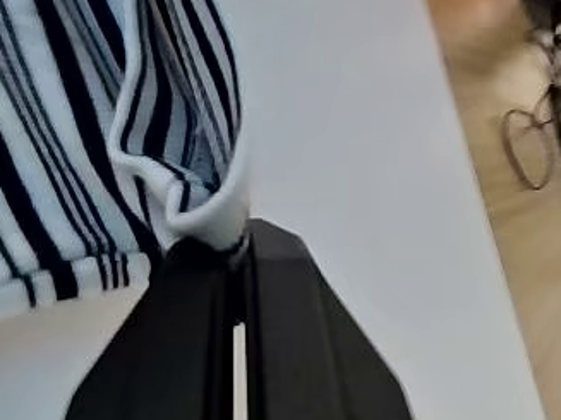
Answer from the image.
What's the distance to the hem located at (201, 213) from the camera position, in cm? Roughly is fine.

approx. 9 cm

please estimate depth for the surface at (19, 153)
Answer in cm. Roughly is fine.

approx. 13 cm

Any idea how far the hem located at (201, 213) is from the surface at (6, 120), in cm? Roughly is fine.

approx. 7 cm

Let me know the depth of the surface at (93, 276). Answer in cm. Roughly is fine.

approx. 13 cm

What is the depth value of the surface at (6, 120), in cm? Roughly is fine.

approx. 13 cm

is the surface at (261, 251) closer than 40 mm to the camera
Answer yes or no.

no

